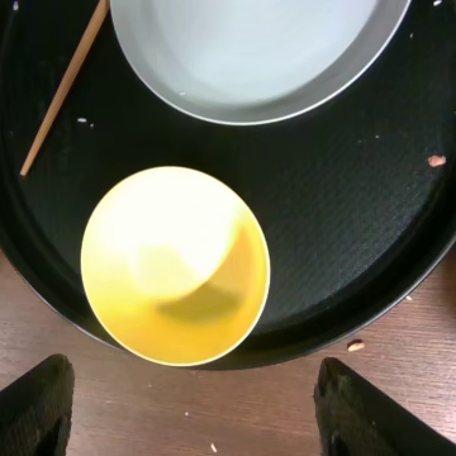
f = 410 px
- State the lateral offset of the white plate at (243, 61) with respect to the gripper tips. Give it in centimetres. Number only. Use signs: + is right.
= +3.3
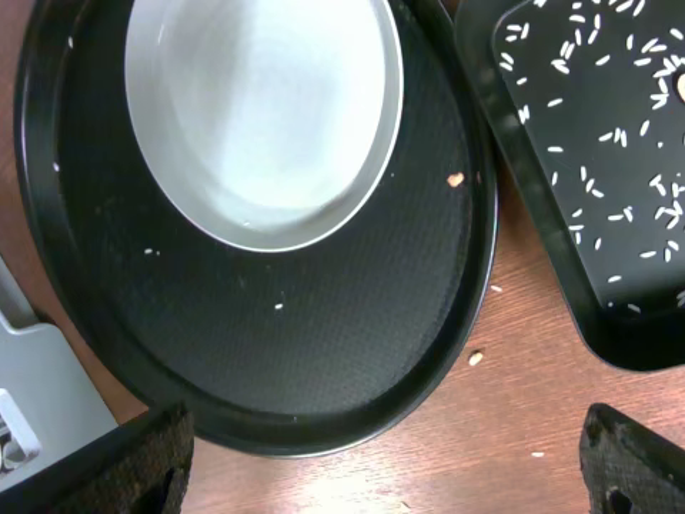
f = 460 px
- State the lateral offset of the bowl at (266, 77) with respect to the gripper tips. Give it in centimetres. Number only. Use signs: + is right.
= -7.3
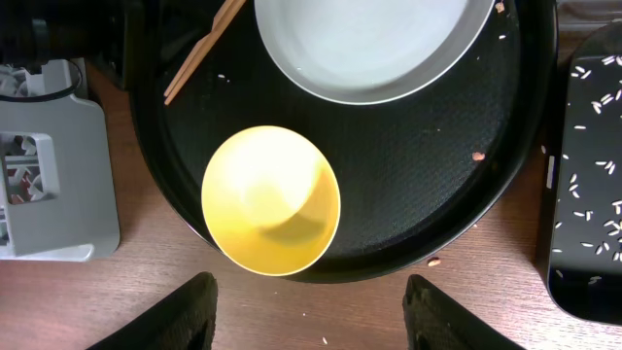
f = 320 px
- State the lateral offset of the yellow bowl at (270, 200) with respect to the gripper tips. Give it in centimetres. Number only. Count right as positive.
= -3.5
